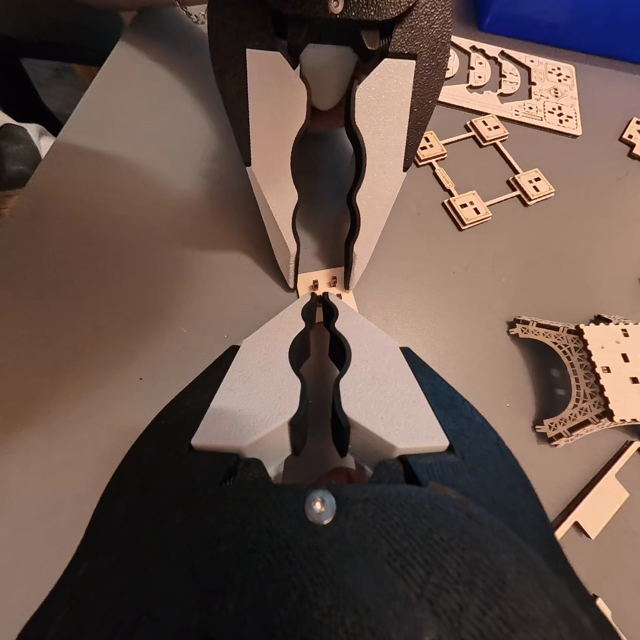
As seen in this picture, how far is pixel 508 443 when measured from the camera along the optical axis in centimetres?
14.5

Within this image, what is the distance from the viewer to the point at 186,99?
19.9 centimetres

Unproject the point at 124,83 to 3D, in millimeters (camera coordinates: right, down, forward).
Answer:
(-145, -175, 199)

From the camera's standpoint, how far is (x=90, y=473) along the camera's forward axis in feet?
0.410

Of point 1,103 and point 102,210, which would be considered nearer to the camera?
point 102,210

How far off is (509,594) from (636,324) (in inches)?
6.83

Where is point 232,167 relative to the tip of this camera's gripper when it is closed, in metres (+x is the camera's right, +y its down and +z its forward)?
(-0.060, -0.091, 0.032)

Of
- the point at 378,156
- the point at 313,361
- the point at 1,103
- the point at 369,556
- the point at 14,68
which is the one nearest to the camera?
the point at 369,556

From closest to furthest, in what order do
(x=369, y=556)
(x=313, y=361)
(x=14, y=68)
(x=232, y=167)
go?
(x=369, y=556)
(x=313, y=361)
(x=232, y=167)
(x=14, y=68)

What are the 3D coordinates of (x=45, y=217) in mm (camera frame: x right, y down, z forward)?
(-165, -62, 162)

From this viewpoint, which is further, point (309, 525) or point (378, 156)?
point (378, 156)

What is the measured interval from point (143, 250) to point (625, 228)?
1.090ft

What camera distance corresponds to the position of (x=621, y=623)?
0.124 m

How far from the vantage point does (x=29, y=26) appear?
0.251 m

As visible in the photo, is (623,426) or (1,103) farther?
(1,103)

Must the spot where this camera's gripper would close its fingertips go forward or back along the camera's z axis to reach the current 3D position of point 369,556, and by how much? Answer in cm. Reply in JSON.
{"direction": "back", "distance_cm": 10.9}

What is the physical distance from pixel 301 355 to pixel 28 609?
0.498ft

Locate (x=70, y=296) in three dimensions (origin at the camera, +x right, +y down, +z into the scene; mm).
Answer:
(-138, -13, 149)

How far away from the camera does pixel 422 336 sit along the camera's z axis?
0.159m

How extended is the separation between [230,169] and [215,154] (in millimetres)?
16

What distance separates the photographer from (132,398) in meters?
0.136

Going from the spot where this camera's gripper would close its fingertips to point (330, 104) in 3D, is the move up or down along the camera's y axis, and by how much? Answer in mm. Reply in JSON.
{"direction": "up", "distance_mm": 100}

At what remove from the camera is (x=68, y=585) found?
4.3 centimetres

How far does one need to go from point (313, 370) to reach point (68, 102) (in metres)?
1.609

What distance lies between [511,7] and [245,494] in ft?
1.324

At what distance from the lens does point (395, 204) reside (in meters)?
0.187

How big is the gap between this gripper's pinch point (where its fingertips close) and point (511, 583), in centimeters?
12.8
